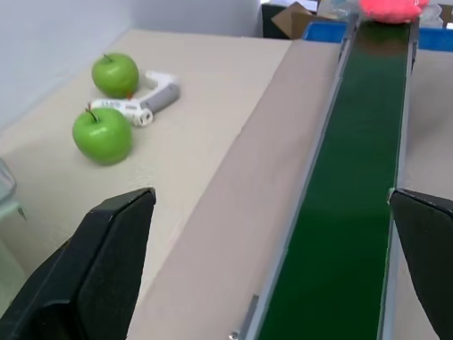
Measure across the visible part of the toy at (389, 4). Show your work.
Physical span ≈ 9.8 cm
Endpoints: (359, 1), (423, 8)
Apparent span = √((423 − 359)² + (8 − 1)²) = 64 px
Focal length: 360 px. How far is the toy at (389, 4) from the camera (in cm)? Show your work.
Depth = focal length × physical span ÷ apparent span = 360 × 9.8 ÷ 64 = 55.1 cm
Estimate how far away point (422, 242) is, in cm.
8.7
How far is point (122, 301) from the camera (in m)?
0.077
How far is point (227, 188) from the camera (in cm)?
42.5
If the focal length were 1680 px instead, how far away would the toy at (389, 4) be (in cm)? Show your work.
Depth = focal length × physical span ÷ apparent span = 1680 × 9.8 ÷ 64 = 257.2 cm
